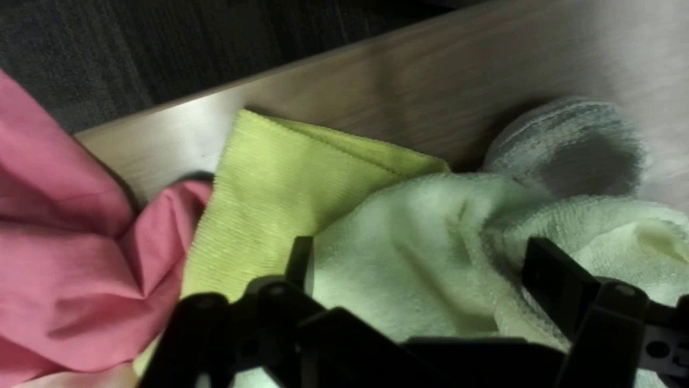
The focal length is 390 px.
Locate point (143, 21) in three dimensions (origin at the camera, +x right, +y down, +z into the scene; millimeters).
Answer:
(-436, -376, 849)

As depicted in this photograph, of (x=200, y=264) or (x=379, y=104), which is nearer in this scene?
(x=200, y=264)

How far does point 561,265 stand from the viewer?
0.441ft

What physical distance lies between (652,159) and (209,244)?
0.769ft

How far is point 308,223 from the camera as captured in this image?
0.613ft

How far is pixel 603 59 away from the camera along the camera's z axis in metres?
0.199

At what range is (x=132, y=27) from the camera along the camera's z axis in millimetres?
852

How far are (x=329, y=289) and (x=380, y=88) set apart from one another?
101 mm

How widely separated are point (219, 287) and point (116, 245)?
0.055m

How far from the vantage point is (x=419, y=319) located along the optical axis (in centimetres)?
16.3

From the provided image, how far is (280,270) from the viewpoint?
0.193 m

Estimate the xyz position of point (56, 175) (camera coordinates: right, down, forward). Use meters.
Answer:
(-0.141, -0.010, 0.192)

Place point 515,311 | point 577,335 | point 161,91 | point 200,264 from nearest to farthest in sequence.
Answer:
point 577,335 < point 515,311 < point 200,264 < point 161,91

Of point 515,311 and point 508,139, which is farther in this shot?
point 508,139

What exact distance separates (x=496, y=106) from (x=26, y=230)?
0.738ft

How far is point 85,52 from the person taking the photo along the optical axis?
0.862 m

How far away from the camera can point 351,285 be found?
0.537ft

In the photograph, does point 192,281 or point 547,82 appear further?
point 547,82

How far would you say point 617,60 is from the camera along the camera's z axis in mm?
200

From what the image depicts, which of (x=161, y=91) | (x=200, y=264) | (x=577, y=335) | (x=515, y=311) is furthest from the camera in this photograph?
(x=161, y=91)

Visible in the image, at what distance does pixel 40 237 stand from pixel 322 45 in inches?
31.31

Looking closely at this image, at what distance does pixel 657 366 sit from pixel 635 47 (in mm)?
160

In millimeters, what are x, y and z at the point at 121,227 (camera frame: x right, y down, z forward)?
(-113, 16, 199)
